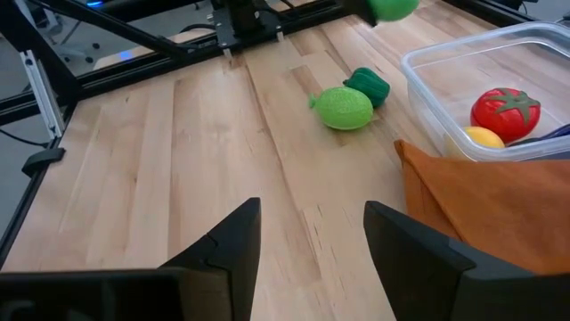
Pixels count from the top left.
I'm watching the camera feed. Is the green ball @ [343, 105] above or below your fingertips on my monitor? The green ball @ [343, 105] appears above the fingertips in the image.
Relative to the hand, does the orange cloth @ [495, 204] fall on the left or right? Confirmed: right.
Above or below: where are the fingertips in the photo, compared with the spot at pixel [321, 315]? The fingertips appear above the spot at pixel [321, 315] in the photo.
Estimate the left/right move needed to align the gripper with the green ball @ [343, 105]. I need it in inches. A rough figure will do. Roughly 2 inches right.
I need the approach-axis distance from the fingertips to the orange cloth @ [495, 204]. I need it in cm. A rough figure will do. Looks like 8 centimetres.
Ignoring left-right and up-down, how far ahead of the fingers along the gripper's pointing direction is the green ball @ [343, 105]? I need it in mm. Looks like 237 millimetres.
